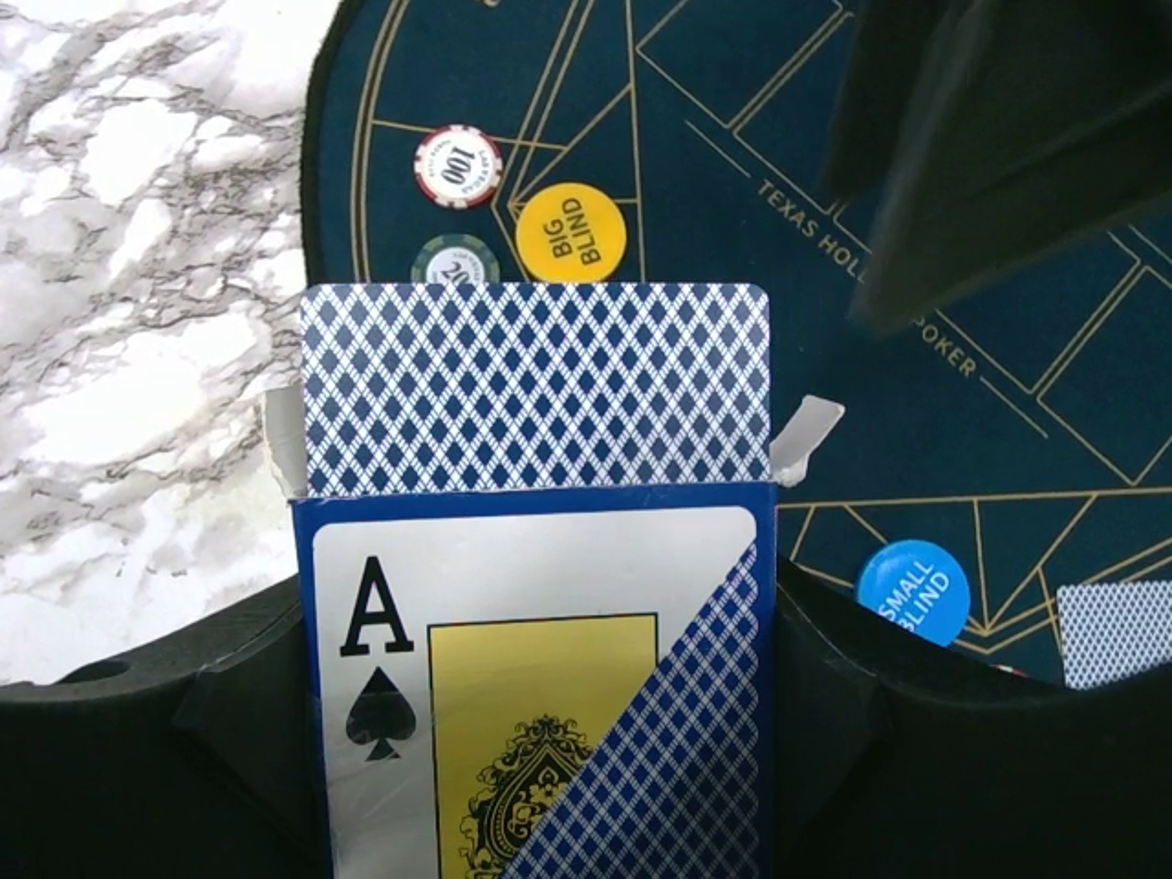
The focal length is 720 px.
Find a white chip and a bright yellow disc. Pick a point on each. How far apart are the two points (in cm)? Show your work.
White chip: pixel (455, 165), depth ~ 33.2 cm
Bright yellow disc: pixel (563, 231), depth ~ 32.9 cm
Gap across the image ~ 6.0 cm
Depth gap = 33.2 - 32.9 = 0.3 cm
Total distance = sqrt(gap across the image**2 + depth gap**2) = sqrt(6.0**2 + 0.3**2) = 6.0 cm
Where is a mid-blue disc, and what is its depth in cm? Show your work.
Pixel: (914, 594)
Opposite edges: (869, 559), (968, 611)
Size in the image = sqrt((968 - 869)**2 + (611 - 559)**2) = 112 px
True size ~ 4.8 cm
Distance = focal length * true size / size in the image = 720 * 4.8 / 112 = 30.9 cm
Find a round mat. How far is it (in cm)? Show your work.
Pixel: (605, 240)
Opposite edges: (515, 232), (627, 232)
Size in the image = 627 - 515 = 112 px
True size ~ 5.1 cm
Distance = focal length * true size / size in the image = 720 * 5.1 / 112 = 32.8 cm
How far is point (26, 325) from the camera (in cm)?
32.4
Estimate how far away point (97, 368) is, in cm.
32.2
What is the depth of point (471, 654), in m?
0.10
